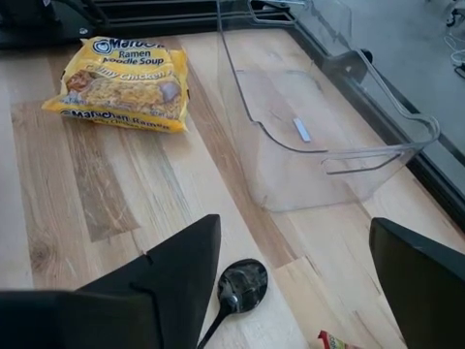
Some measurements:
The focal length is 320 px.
**Question:** Move the end effector until it points at the yellow ramen packet — how far in each direction, sideways and vertical, in cm? Format: JSON Positive means right and down.
**Answer:** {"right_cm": -15.9, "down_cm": -2.9}

**Question:** What distance is the yellow ramen packet from the camera at, in cm? Format: JSON
**Answer:** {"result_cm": 32.2}

**Question:** How far ahead of the fingertips is the black spoon, measured along the gripper's pointing direction, in cm? Format: JSON
**Answer:** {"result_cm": 11.8}

**Question:** To line the hand up with the black spoon, how far left or right, and how far up or down, in cm? Format: JSON Positive means right and down.
**Answer:** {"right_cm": -3.2, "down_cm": 11.9}

